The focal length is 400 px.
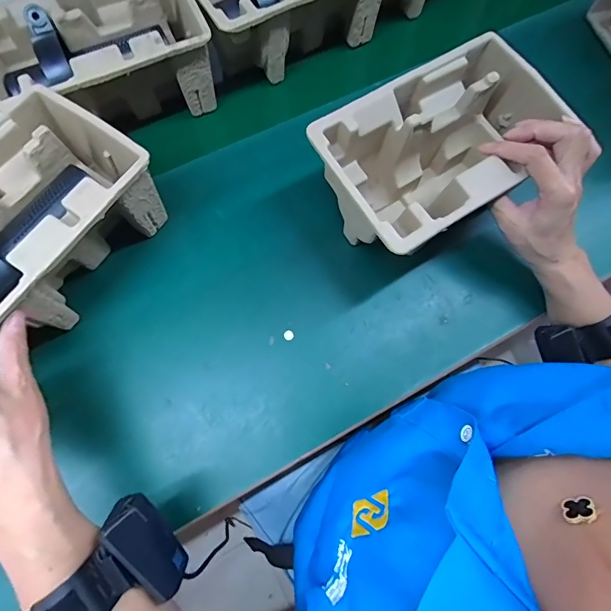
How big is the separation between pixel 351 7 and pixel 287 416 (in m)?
0.483

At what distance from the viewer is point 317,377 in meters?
0.406

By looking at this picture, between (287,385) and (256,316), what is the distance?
0.255 feet

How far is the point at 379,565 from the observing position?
0.217 meters

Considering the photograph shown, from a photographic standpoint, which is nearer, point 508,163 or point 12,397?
point 12,397

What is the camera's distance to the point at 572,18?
1.832 ft

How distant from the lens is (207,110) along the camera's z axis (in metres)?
0.487

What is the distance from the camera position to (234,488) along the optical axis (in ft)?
1.239

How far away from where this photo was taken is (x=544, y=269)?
1.264ft

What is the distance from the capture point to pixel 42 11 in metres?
0.400

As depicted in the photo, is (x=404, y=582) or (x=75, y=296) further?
(x=75, y=296)

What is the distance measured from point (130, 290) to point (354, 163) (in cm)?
26.9

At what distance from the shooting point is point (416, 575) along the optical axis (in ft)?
0.644

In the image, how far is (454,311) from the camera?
1.403 feet

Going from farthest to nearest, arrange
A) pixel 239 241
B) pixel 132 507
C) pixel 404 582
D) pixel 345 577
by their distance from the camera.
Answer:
pixel 239 241
pixel 132 507
pixel 345 577
pixel 404 582

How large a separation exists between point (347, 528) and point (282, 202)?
12.51 inches

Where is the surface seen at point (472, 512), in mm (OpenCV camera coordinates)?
(73, 89, 181)

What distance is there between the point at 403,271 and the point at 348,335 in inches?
3.62

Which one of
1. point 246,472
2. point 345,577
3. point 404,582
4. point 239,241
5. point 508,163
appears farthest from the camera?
point 239,241

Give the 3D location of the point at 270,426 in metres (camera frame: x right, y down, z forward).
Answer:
(-0.033, 0.115, 0.391)

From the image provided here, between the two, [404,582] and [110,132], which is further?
[110,132]

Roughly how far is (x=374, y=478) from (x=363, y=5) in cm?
51.7

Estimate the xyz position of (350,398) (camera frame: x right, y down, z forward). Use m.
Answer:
(0.044, 0.090, 0.402)
